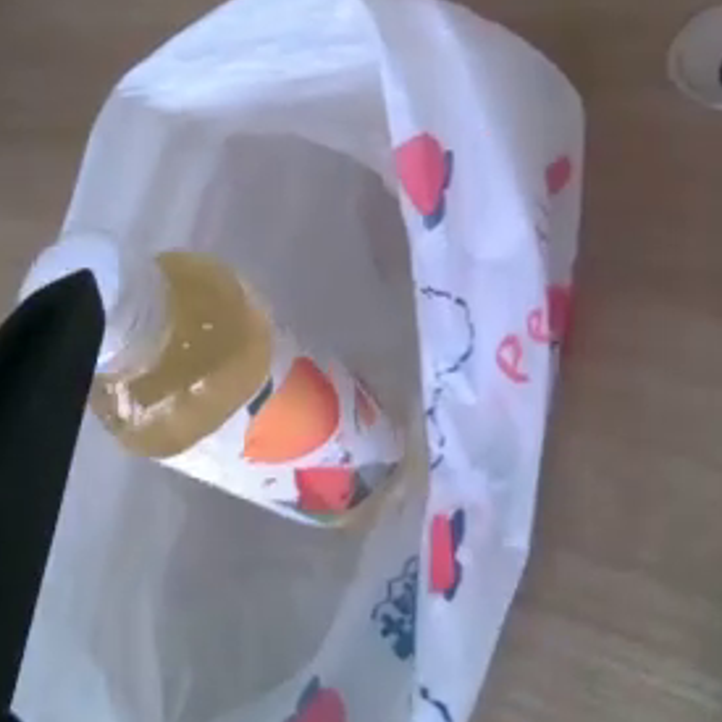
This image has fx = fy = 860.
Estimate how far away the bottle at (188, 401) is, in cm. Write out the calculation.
Physical size ≈ 6.0 cm
Endpoints: (144, 455), (266, 308)
Apparent size = √((266 − 144)² + (455 − 308)²) = 191 px
Depth = focal length × physical size / apparent size = 860 × 6.0 / 191 = 27.0 cm
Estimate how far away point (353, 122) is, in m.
0.375
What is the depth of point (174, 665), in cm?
36.0
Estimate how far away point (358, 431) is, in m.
0.326
